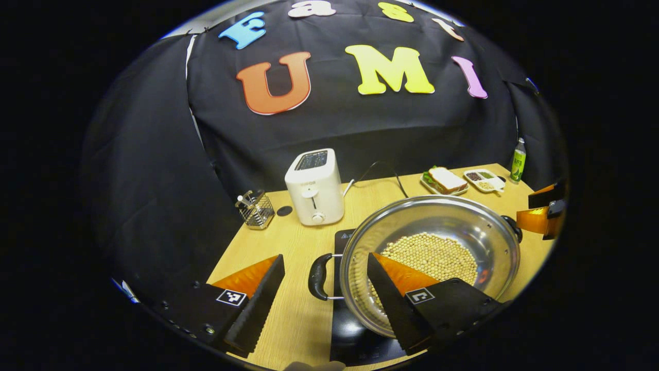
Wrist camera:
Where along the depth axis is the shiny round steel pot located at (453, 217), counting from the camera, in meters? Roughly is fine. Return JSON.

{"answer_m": 0.23}

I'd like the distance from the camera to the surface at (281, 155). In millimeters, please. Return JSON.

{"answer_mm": 607}

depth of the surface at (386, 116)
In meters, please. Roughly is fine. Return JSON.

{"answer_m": 0.54}

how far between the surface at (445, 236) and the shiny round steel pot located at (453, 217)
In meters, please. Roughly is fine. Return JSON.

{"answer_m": 0.04}

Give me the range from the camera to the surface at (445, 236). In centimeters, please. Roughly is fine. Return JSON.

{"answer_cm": 23}

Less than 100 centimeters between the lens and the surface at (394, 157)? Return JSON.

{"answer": true}

